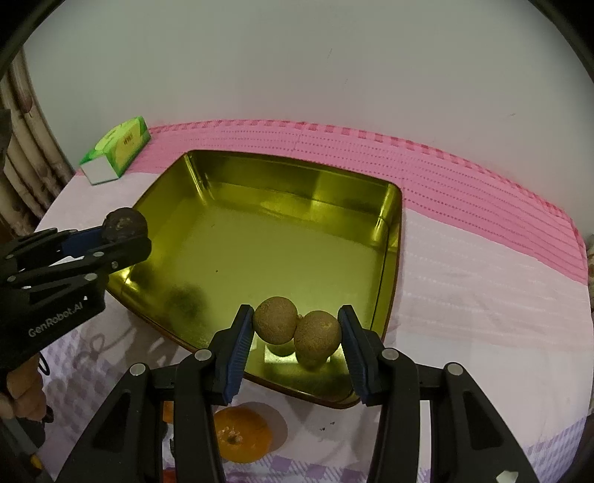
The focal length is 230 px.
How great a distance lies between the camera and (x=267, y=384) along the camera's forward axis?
0.346 ft

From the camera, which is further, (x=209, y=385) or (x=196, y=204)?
(x=196, y=204)

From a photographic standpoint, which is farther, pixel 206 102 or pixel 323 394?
pixel 206 102

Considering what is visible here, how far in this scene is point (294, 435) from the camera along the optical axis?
124 mm

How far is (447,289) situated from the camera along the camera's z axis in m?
0.176

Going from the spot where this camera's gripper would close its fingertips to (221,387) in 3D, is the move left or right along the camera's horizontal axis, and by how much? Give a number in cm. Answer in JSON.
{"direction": "left", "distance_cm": 2.6}

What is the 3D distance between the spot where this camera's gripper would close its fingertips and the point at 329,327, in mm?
30

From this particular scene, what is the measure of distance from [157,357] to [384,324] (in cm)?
17.9

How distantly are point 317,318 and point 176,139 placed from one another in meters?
0.413

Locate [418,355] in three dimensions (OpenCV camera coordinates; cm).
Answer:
(9.6, 8.1, 14.8)

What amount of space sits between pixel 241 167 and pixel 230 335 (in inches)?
7.40

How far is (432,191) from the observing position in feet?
0.800

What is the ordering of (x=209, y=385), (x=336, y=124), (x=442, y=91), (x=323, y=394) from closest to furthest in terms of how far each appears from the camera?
(x=209, y=385), (x=323, y=394), (x=442, y=91), (x=336, y=124)

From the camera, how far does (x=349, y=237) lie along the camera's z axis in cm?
21.1

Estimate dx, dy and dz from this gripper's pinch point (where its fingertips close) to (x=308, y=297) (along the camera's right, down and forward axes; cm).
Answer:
(1.0, 0.0, 5.2)

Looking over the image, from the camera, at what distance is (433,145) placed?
0.290 meters

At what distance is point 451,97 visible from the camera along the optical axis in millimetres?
215

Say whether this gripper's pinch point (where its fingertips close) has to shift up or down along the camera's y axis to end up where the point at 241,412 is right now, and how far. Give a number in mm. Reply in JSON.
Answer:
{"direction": "down", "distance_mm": 65}

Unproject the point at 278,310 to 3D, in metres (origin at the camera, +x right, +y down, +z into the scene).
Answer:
(-0.008, 0.029, 0.110)

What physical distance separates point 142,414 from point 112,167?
41.3 centimetres

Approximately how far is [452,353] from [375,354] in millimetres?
129

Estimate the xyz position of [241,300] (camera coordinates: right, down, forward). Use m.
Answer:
(-0.044, 0.040, 0.182)

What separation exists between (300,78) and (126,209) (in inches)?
11.85

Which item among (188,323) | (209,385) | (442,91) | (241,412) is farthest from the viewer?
(442,91)

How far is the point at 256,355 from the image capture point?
15.8 centimetres

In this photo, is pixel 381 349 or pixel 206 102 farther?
pixel 206 102

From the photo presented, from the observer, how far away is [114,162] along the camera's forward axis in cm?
28.5
